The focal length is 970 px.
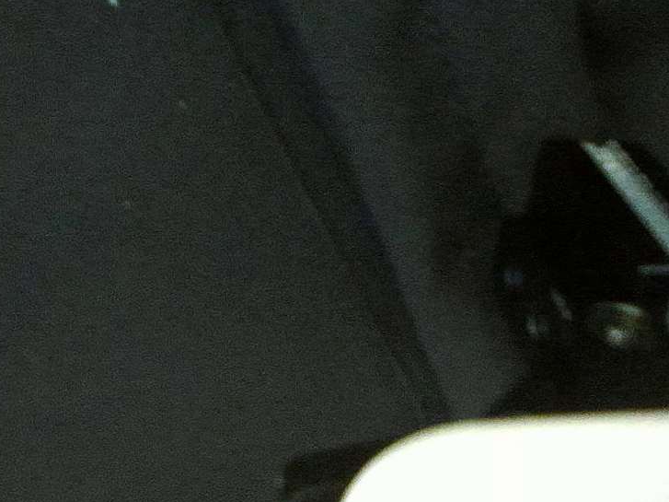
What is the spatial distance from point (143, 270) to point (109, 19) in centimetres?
5.2

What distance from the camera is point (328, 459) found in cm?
11.6

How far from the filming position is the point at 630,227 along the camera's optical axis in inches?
5.62

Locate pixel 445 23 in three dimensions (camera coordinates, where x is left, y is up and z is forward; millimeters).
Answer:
(-18, 37, 160)

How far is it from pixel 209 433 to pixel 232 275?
1.92 inches

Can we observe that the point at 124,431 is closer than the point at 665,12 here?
No

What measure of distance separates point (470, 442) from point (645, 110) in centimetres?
11.3

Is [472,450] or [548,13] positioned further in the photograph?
[548,13]

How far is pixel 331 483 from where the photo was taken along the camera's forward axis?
0.358 feet

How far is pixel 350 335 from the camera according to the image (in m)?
0.213

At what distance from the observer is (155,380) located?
212 millimetres

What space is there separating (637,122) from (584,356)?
82mm

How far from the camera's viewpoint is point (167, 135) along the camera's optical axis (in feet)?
0.585

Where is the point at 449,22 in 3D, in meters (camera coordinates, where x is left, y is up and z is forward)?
(-0.018, 0.037, 0.160)

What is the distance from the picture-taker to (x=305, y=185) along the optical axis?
18.5 cm

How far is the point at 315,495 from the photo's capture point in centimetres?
10.9

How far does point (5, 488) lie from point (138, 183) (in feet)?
0.298

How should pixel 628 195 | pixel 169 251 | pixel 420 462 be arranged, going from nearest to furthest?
1. pixel 420 462
2. pixel 628 195
3. pixel 169 251

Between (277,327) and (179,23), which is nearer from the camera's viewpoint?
(179,23)

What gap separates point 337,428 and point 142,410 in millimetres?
46

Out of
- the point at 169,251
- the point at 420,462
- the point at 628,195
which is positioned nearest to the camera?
the point at 420,462

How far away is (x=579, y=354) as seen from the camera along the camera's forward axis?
4.83 inches

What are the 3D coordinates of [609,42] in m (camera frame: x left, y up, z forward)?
(-0.049, 0.037, 0.179)
